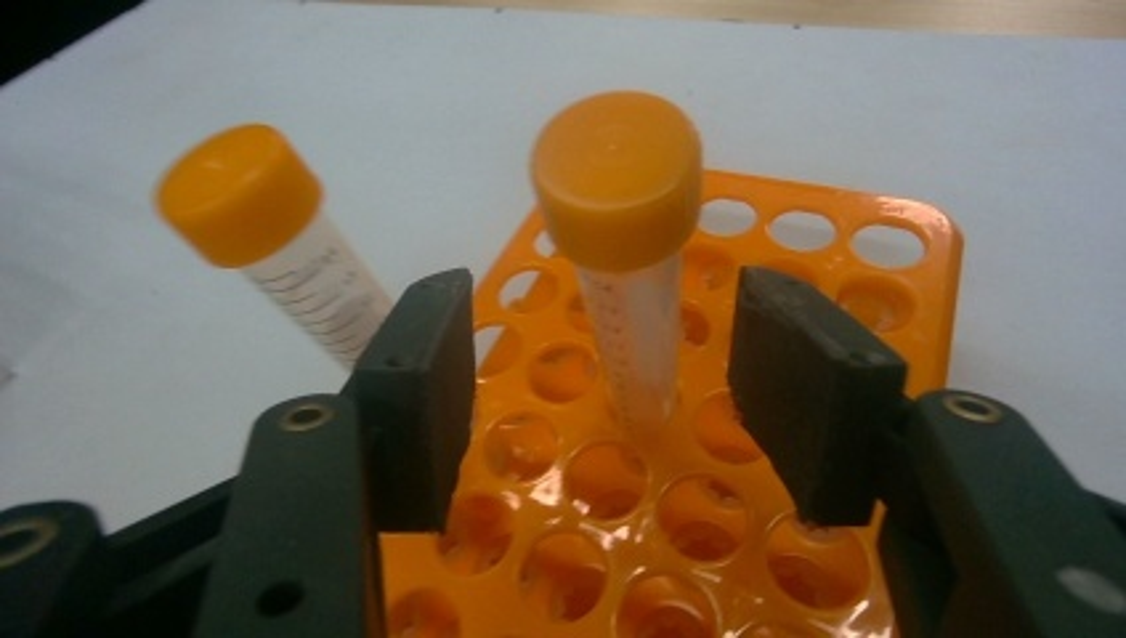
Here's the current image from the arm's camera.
Moving the orange-capped tube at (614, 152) only sideways to close the gap with the orange cap at (240, 187), does it go right or left? left
Does dragging the orange cap at (240, 187) rightward take it away from the middle of the image? no
